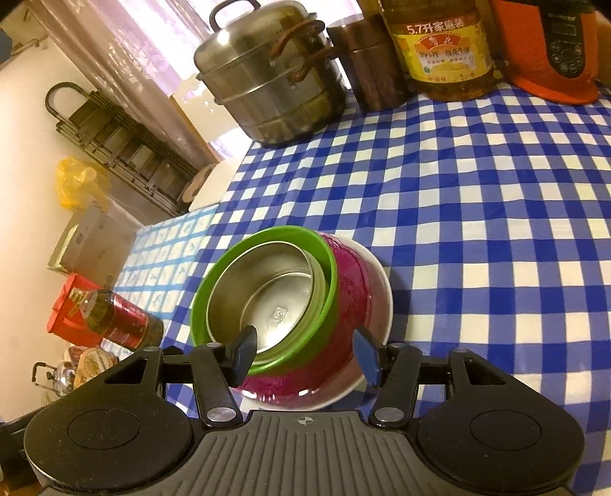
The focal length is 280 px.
Q1. Range to the steel bowl? Roughly is fine. Don't use digits.
A1. Thirty centimetres

Q2. Estimate the camera's range to the spot at pixel (442, 341). Roughly is fine. Don't use digits.
A2. Twenty-four centimetres

Q3. How long would a straight line from the spot at pixel (240, 175) to the spot at pixel (267, 320) be? Roughly is fine. Don't use digits.
A3. Forty-one centimetres

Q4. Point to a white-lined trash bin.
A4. Not visible

